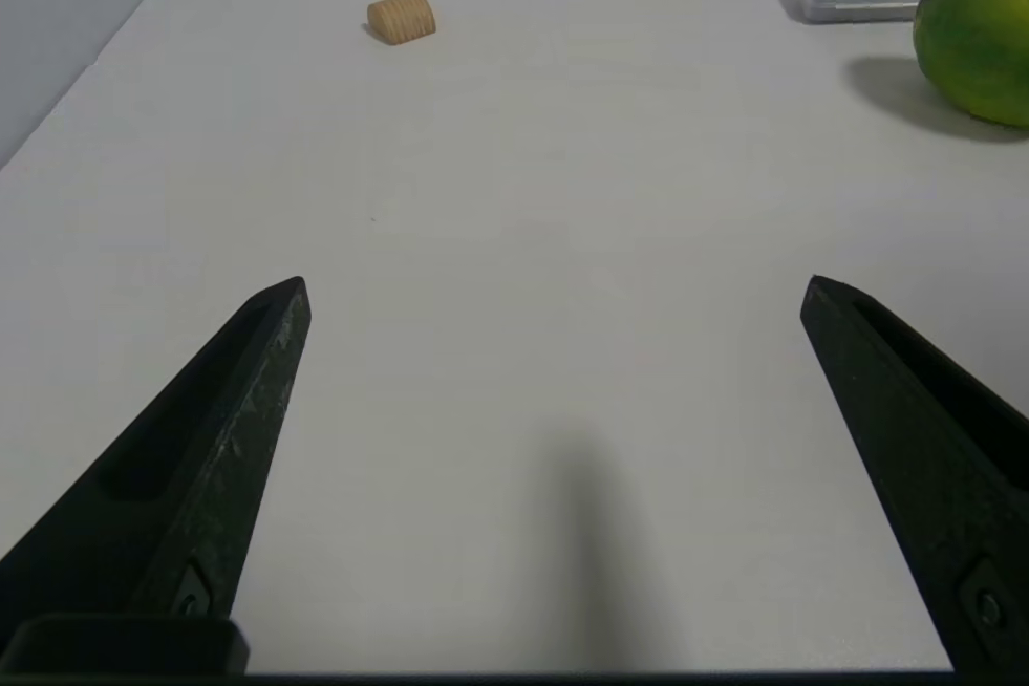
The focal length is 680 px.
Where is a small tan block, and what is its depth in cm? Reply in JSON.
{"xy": [400, 16], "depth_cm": 39.2}
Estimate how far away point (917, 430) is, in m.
0.087
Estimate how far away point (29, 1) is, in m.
0.376
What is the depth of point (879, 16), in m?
0.372
